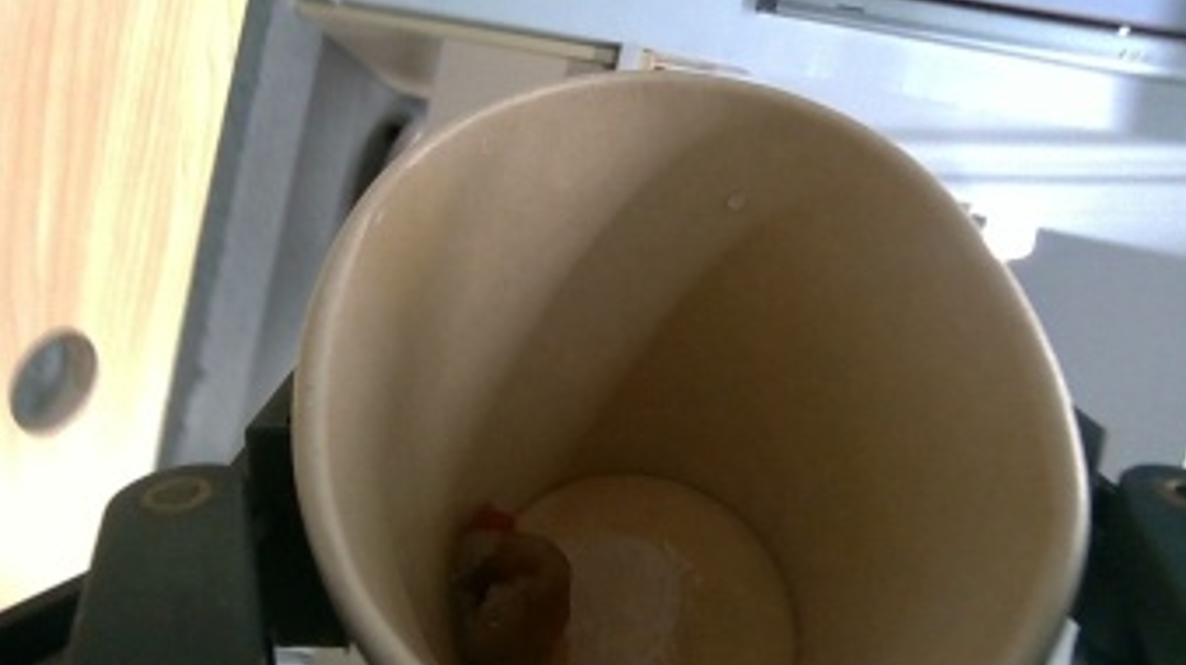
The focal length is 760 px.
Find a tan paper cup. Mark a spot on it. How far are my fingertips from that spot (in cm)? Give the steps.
Where the fingertips would meet: at (631, 355), depth ≈ 11.2 cm
Tan paper cup: at (690, 386), depth ≈ 14.8 cm
Forward = object depth − fingertip depth = 14.8 − 11.2 = 3.6 cm
Right of the fingertips ≈ 1.5 cm
Down from the fingertips ≈ 0.9 cm
Distance = √(forward² + right² + down²) = √(3.6² + 1.5² + 0.9²) = 4.0 cm
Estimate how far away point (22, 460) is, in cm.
34.5
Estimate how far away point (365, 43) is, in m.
1.676
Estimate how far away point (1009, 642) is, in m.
0.063
